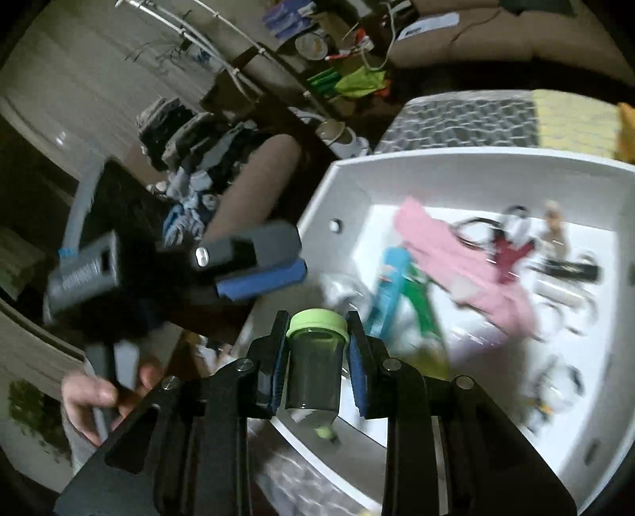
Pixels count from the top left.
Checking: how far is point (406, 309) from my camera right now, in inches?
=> 10.7 inches
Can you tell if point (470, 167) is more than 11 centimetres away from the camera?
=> yes
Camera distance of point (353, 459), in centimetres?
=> 16.7 centimetres
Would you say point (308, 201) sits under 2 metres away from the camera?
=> yes
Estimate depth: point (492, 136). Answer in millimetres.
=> 281 millimetres
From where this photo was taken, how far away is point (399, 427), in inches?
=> 2.0 inches
